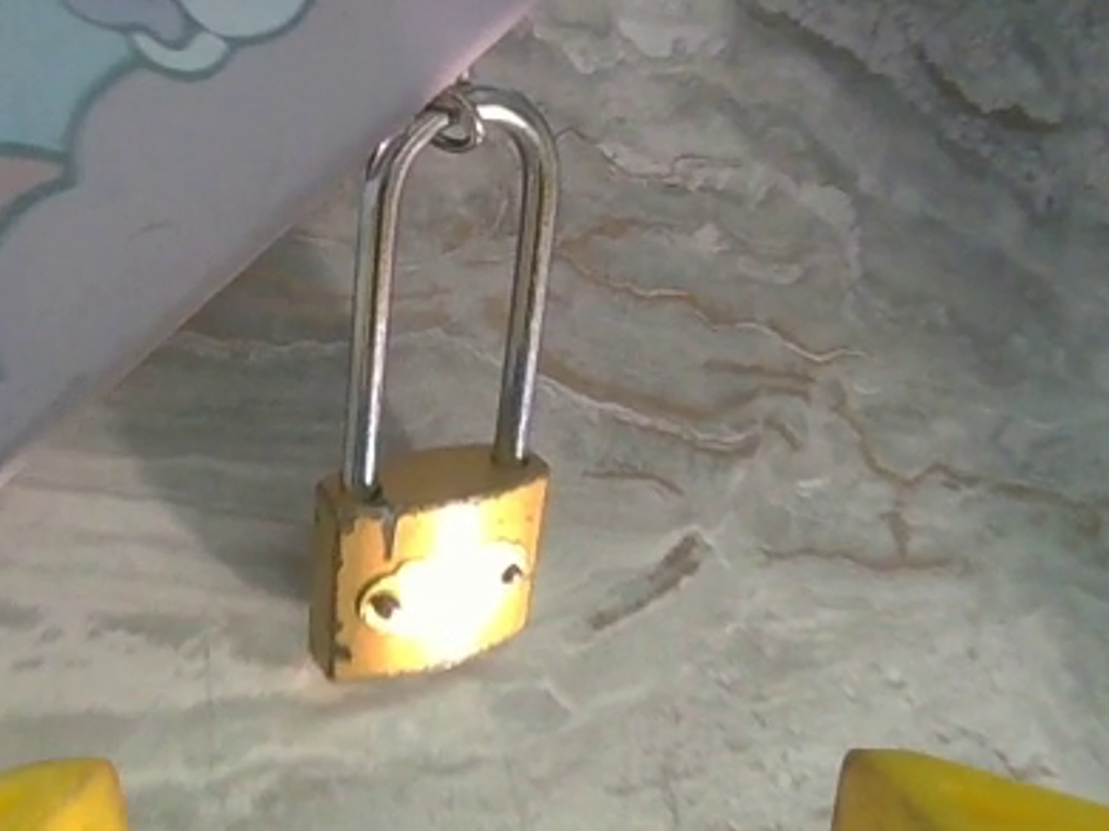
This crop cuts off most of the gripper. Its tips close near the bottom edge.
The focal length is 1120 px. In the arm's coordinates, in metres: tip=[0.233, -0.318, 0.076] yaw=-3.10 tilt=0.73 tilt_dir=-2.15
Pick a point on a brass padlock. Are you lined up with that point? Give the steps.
Brass padlock: pixel (429, 537)
Going straight down, the gripper lands at: (268, 719)
Offset right in the picture ≈ 0.013 m
Offset up in the picture ≈ 0.023 m
Picture right, in the arm's axes = (cos(yaw), sin(yaw)) = (cos(-3.10), sin(-3.10)) = (-0.999, -0.042)
Picture up, in the arm's axes = (-sin(yaw), cos(yaw)) = (0.042, -0.999)
Move = offset right * picture right + offset up * picture up = 0.013 * (-0.999, -0.042) + 0.023 * (0.042, -0.999) = (-0.012, -0.024) m
Target = tip + move = (0.233, -0.318) + (-0.012, -0.024) = (0.221, -0.342) m
Length of the move = sqrt((-0.012)^2 + (-0.024)^2) = 0.027 m
Lined up (within 0.02 m)? 0.027 >= 0.02, so no
